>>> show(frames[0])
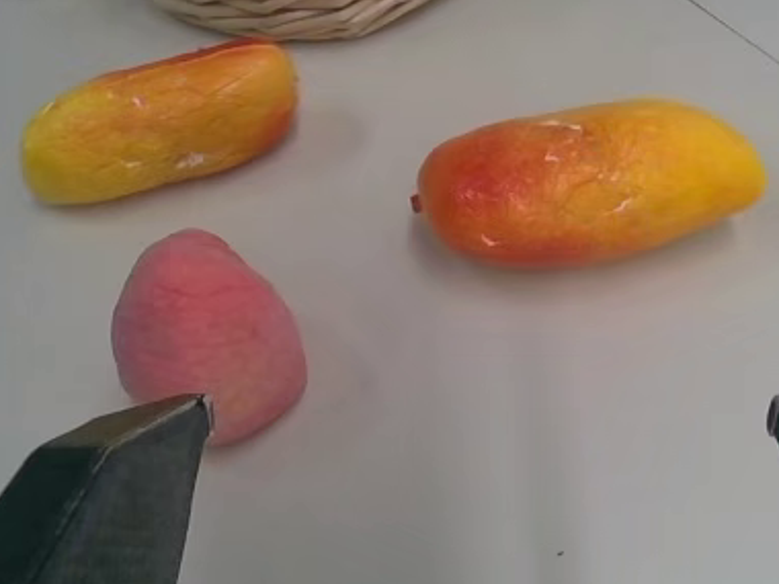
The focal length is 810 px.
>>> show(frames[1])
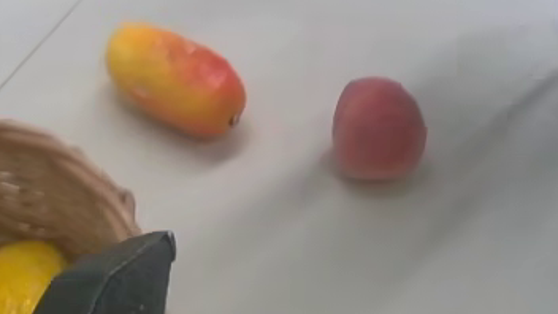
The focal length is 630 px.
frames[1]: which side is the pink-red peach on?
right
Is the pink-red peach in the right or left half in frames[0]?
left
